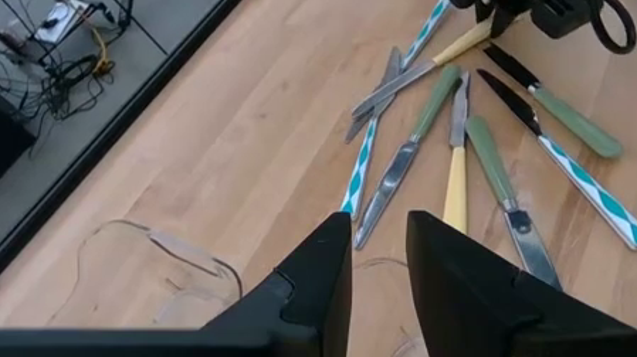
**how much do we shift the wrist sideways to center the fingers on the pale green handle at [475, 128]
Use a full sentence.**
Lining my fingers up with the pale green handle at [475, 128] takes a sideways move of 12.0 centimeters to the right.

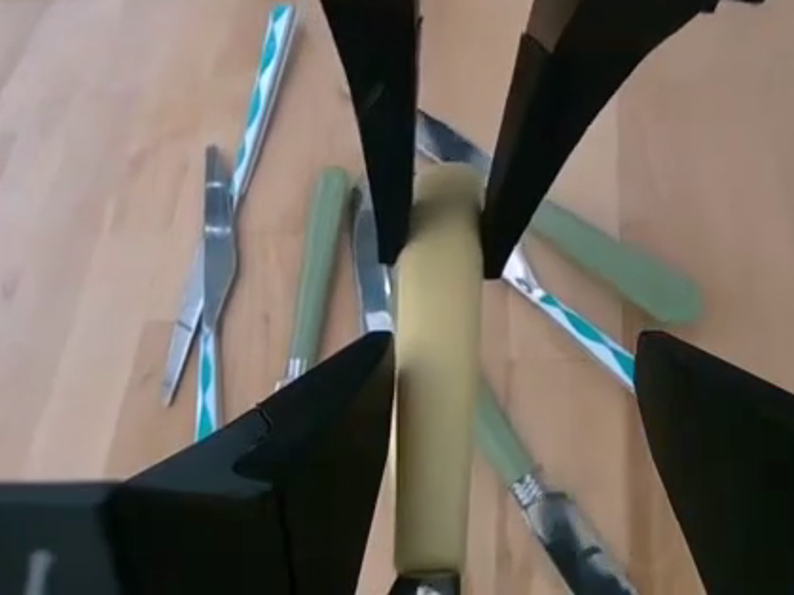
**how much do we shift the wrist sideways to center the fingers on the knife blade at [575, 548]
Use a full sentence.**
Lining my fingers up with the knife blade at [575, 548] takes a sideways move of 3.0 centimeters to the right.

